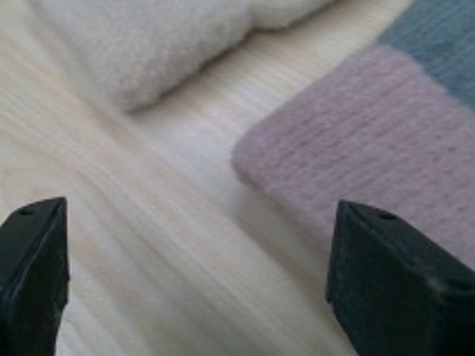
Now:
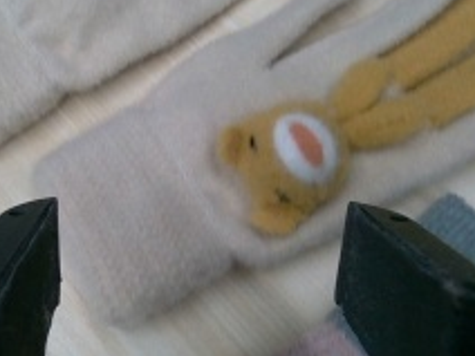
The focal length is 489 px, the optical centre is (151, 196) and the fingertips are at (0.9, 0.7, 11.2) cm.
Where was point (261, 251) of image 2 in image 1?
[281, 1]
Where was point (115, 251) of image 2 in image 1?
[119, 19]
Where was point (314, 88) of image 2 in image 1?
out of view
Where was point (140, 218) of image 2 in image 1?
out of view
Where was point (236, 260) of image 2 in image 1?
[254, 13]
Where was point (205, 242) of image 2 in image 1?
out of view
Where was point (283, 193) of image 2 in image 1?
out of view
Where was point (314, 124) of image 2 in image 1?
out of view
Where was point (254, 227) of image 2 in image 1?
out of view
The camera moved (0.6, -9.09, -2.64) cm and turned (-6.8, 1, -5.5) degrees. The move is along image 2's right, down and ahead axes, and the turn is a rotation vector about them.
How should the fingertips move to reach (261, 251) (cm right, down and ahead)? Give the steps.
Same point in image 1: (281, 1)
Lens distortion: small
Corrected for the turn = (281, 1) rotated by (6.8, -1, 5.5) degrees = (301, -55)
Disparity in y = -55 - 251 = -306 px
Pixels from centre = -55 - 196 = -251 px
Depth = (focal length * move down - pixels from centre * move ahead) / disparity = (489 * (-9.09) - (-251) * (-2.64)) / (-306) = (-4445.01 - 662.64) / (-306) = -5107.65 / (-306) = 16.7 cm
Right of the camera = (x - centre x) * depth / focal length = (261 - 151) * 16.7 / 489 = 3.8 cm
Down from the camera = (y - centre y) * depth / focal length = (251 - 196) * 16.7 / 489 = 1.9 cm
Offset = (right, down, depth) - fingertips = (3.8, 1.9, 16.7) - (0.9, 0.7, 11.2) = (2.9, 1.2, 5.5) cm
Between the fingers? no
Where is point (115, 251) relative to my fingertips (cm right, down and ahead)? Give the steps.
Same point in image 1: (119, 19)
Lens distortion: small
Corrected for the turn = (119, 19) rotated by (6.8, -1, 5.5) degrees = (129, -53)
Disparity in y = -53 - 251 = -304 px
Pixels from centre = -53 - 196 = -249 px
Depth = (focal length * move down - pixels from centre * move ahead) / disparity = (489 * (-9.09) - (-249) * (-2.64)) / (-304) = (-4445.01 - 657.36) / (-304) = -5102.37 / (-304) = 16.8 cm
Right of the camera = (x - centre x) * depth / focal length = (115 - 151) * 16.8 / 489 = -1.2 cm
Down from the camera = (y - centre y) * depth / focal length = (251 - 196) * 16.8 / 489 = 1.9 cm
Offset = (right, down, depth) - fingertips = (-1.2, 1.9, 16.8) - (0.9, 0.7, 11.2) = (-2.1, 1.2, 5.6) cm
Between the fingers? no
